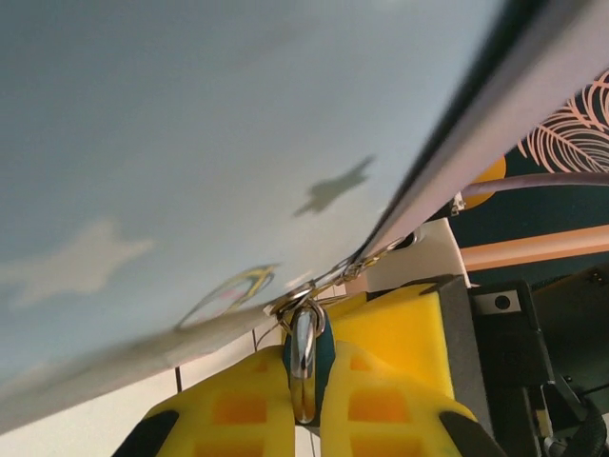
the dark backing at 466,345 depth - 5 in.
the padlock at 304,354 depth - 3 in.
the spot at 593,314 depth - 7 in.
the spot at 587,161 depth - 25 in.
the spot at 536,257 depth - 25 in.
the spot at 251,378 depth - 3 in.
